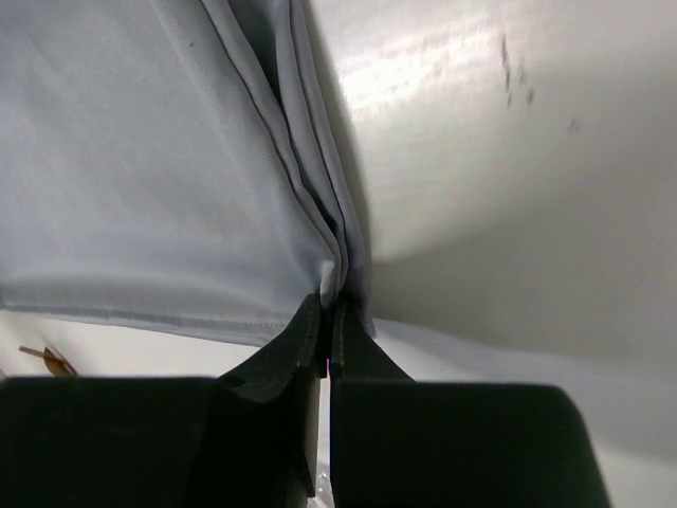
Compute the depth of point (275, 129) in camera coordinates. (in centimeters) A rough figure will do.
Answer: 13
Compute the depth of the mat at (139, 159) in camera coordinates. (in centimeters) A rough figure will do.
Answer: 17
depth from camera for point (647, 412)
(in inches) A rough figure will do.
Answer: 4
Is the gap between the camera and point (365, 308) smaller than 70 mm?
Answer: No
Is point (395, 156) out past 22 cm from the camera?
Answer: No
